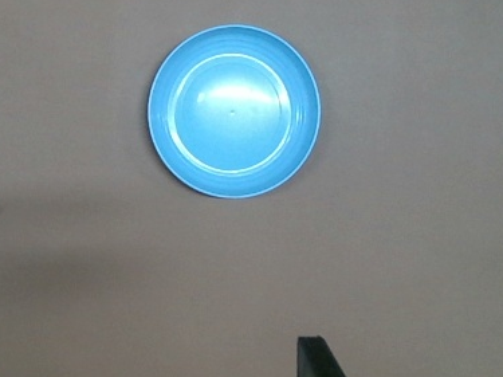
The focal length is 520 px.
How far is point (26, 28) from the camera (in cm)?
60.2
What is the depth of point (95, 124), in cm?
61.1
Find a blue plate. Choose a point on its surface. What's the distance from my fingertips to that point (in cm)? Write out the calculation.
Where the fingertips would meet: pixel (145, 345), depth ≈ 16.4 cm
Blue plate: pixel (235, 97), depth ≈ 60.9 cm
Ahead = object depth - fingertip depth = 60.9 - 16.4 = 44.5 cm
Right of the fingertips ≈ 7.6 cm
Down from the fingertips ≈ -12.9 cm
Straight-line distance = sqrt(ahead^2 + right^2 + down^2) = sqrt(44.5^2 + 7.6^2 + (-12.9)^2) = 47.0 cm
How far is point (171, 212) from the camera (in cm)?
61.9
